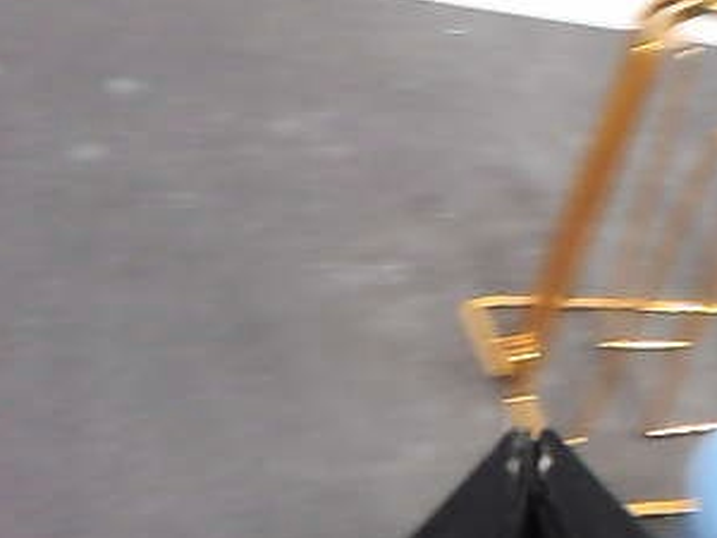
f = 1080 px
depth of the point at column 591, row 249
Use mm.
538
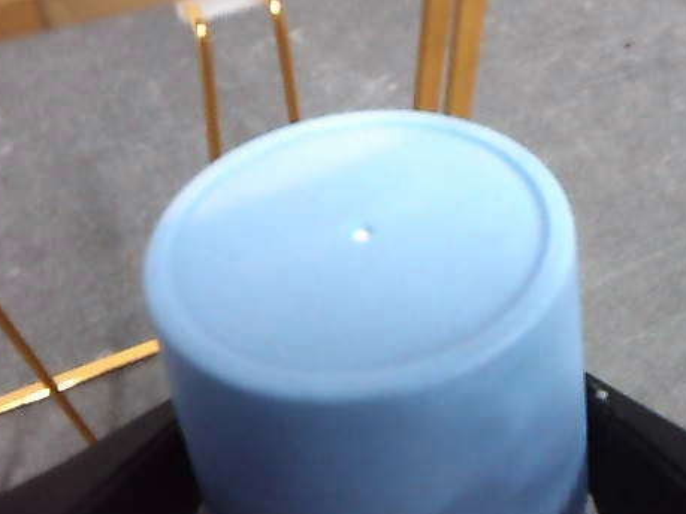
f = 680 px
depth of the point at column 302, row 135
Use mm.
105
